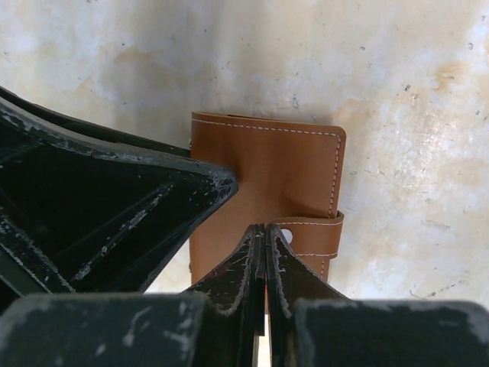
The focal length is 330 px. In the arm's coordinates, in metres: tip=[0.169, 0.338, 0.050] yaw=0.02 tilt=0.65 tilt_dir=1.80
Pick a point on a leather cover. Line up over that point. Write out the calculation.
Leather cover: at (281, 154)
Going straight down, the gripper lands at: (271, 218)
Gap right in the picture ≈ 0.005 m
Gap up in the picture ≈ 0.033 m
Picture right, in the arm's axes = (cos(yaw), sin(yaw)) = (cos(0.02), sin(0.02)) = (1.000, 0.020)
Picture up, in the arm's axes = (-sin(yaw), cos(yaw)) = (-0.020, 1.000)
Move = gap right * picture right + gap up * picture up = 0.005 * (1.000, 0.020) + 0.033 * (-0.020, 1.000) = (0.004, 0.033) m
Target = tip + move = (0.169, 0.338) + (0.004, 0.033) = (0.173, 0.371) m
Length of the move = sqrt(0.004^2 + 0.033^2) = 0.033 m
Lined up before the move (within 0.02 m)? 0.033 >= 0.02, so no
